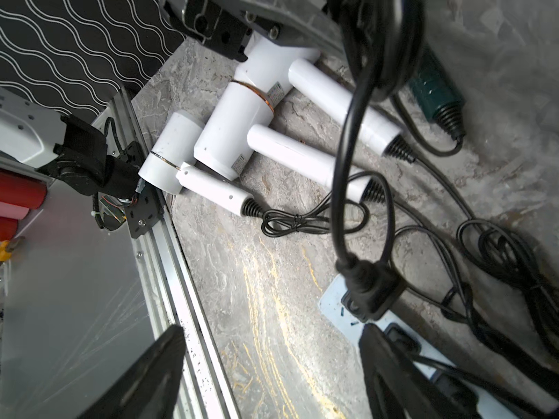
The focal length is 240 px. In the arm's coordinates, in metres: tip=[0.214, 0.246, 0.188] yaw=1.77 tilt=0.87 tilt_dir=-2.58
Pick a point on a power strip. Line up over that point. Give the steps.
Power strip: pixel (334, 306)
Spot straight below the gripper: (337, 312)
Gap right in the picture ≈ -0.003 m
Gap up in the picture ≈ 0.005 m
Picture right, in the arm's axes = (cos(yaw), sin(yaw)) = (cos(1.77), sin(1.77)) = (-0.198, 0.980)
Picture up, in the arm's axes = (-sin(yaw), cos(yaw)) = (-0.980, -0.198)
Move = gap right × picture right + gap up × picture up = -0.003 × (-0.198, 0.980) + 0.005 × (-0.980, -0.198) = (-0.004, -0.004) m
Goal = tip + move = (0.214, 0.246) + (-0.004, -0.004) = (0.210, 0.242) m
Distance to move = √((-0.004)² + (-0.004)²) = 0.006 m
Lined up already (within 0.02 m)? 0.006 < 0.02, so yes
